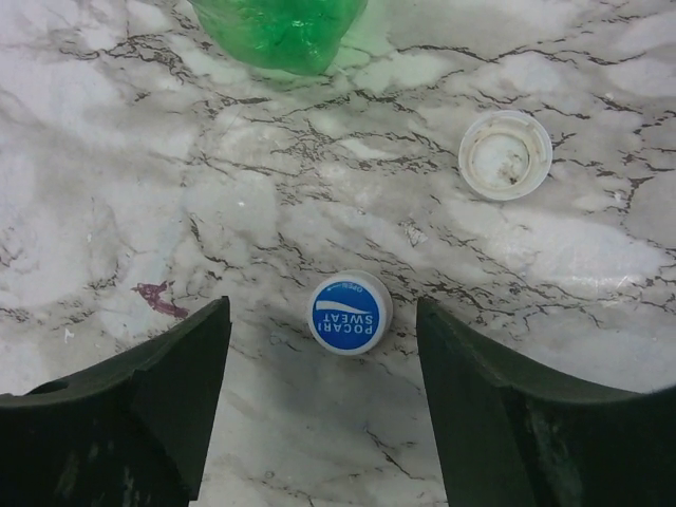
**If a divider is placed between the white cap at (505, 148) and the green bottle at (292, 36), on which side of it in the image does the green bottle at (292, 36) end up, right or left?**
Left.

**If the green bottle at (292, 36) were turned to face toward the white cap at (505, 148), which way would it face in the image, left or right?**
Right.

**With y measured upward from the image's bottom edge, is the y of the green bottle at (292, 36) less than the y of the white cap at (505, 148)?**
No.

